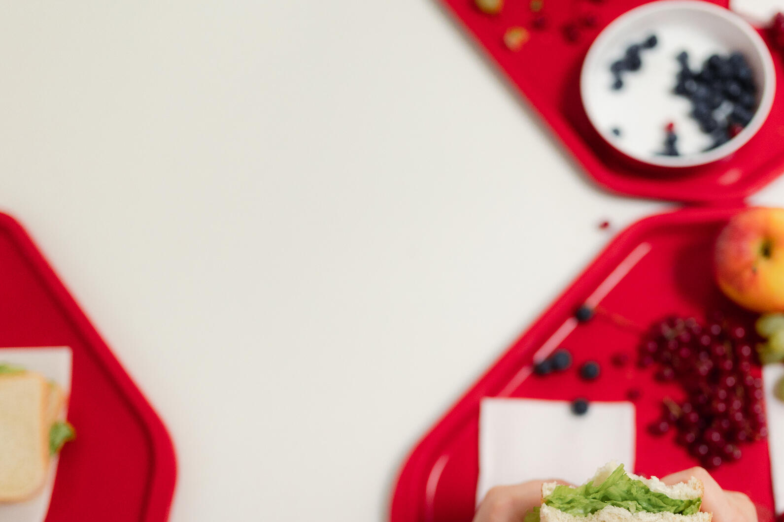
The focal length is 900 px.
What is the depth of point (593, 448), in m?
0.653
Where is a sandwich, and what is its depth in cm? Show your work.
Location: (620, 518)
Endpoints: (526, 518), (708, 518)
Size in the image = 708 − 526 = 182 px
Actual size ≈ 9.9 cm
Depth = focal length × actual size ÷ size in the image = 900 × 9.9 ÷ 182 = 49.0 cm
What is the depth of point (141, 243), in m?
0.724
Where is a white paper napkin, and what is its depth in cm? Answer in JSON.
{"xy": [573, 462], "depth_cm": 65.1}
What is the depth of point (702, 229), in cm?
68.3
